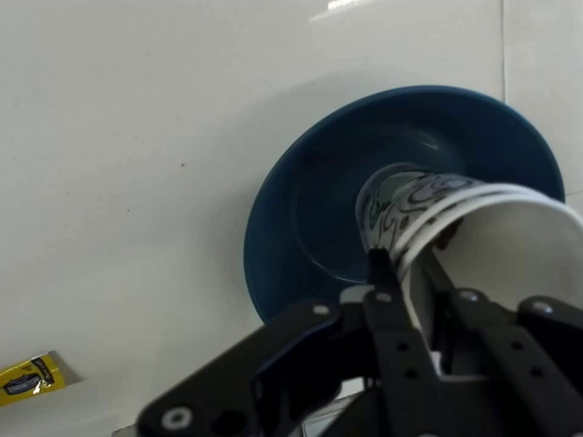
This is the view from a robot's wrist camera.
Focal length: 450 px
The distance between the lens and pixel (x=73, y=346) is 32.6cm.
From the lens, the cups at (x=515, y=249) is about 20.4cm away.
Comparing how far the yellow packet at (x=0, y=389) and pixel (x=502, y=275) are from the camera, the farther is the yellow packet at (x=0, y=389).
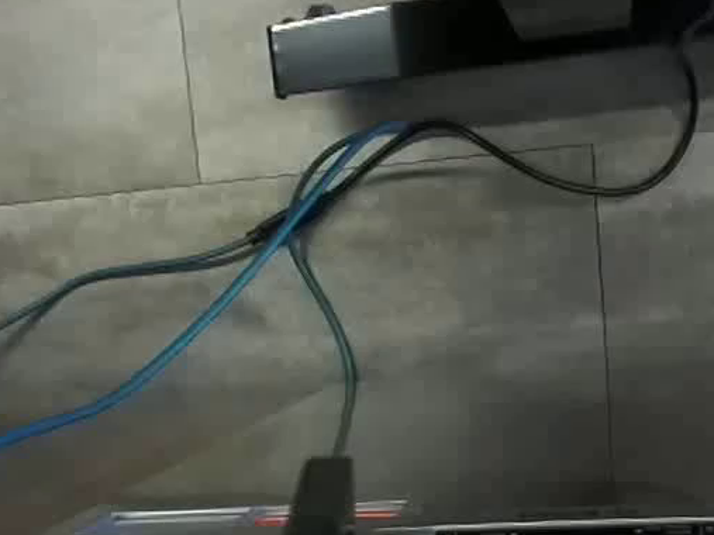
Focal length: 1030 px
The distance between the lens and pixel (x=134, y=99) is 126.9cm.
From the lens, pixel (x=142, y=85) is about 126.6cm away.
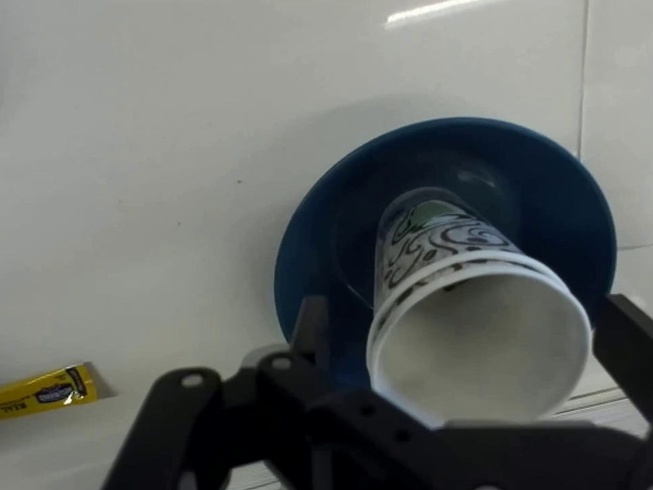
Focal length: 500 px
The distance between the lens and the cups at (x=447, y=238) is 20.4cm.
From the lens, pixel (x=320, y=53) is about 26.3cm away.
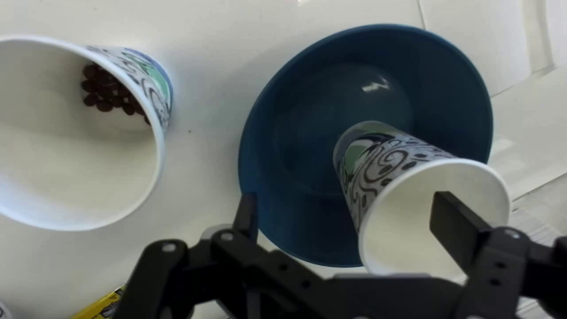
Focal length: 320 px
The distance between the lens and pixel (x=229, y=145) is 27.2cm.
From the lens, the blue bowl at (x=265, y=177) is about 25.8cm away.
